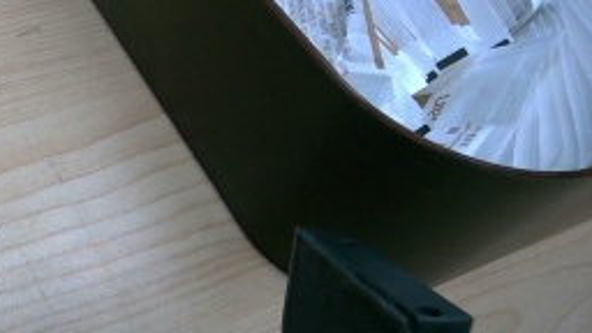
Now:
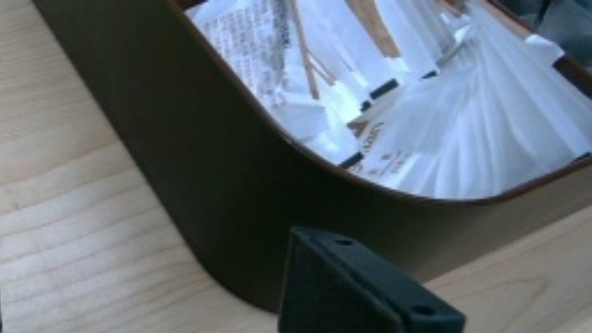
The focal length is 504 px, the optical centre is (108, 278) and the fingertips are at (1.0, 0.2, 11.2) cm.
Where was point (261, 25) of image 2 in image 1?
out of view
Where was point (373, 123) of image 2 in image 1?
[437, 96]
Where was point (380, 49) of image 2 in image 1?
[447, 16]
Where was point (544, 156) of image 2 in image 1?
out of view
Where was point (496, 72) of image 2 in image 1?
[578, 40]
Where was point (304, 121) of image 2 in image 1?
[368, 91]
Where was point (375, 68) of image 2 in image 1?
[442, 36]
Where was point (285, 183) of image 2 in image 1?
[356, 153]
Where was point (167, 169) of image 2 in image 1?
[217, 143]
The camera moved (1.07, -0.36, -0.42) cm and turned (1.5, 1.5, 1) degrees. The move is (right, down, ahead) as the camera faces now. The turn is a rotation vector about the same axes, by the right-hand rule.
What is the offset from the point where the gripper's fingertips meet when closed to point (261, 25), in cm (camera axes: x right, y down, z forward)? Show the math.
Match in image 1: out of view, so can't triangulate
Estimated depth ≈ 16.6 cm
Right of the camera = (x − centre x) × depth / focal length = (261 − 108) × 16.6 / 504 = 5.0 cm
Down from the camera = (y − centre y) × depth / focal length = (25 − 278) × 16.6 / 504 = -8.3 cm
Offset = (right, down, depth) − fingertips = (5.0, -8.3, 16.6) − (1.0, 0.2, 11.2) = (4.0, -8.5, 5.4) cm
Between the fingers? no
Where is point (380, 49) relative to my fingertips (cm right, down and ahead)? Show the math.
Match in image 1: (447, 16)
Lens distortion: small
Without the rotation = (447, 16) rotated by (-1.5, -1.5, -1) degrees = (420, 31)
Disparity in x = 420 − 380 = 40 px
Pixels from centre = 420 − 108 = 312 px
Depth = (focal length × move right − pixels from centre × move ahead) / disparity = (504 × 1.07 − 312 × (-0.42)) / 40 = (539.28 − (-131.04)) / 40 = 670.32 / 40 = 16.8 cm
Right of the camera = (x − centre x) × depth / focal length = (380 − 108) × 16.8 / 504 = 9.1 cm
Down from the camera = (y − centre y) × depth / focal length = (49 − 278) × 16.8 / 504 = -7.6 cm
Offset = (right, down, depth) − fingertips = (9.1, -7.6, 16.8) − (1.0, 0.2, 11.2) = (8.1, -7.8, 5.6) cm
Between the fingers? no
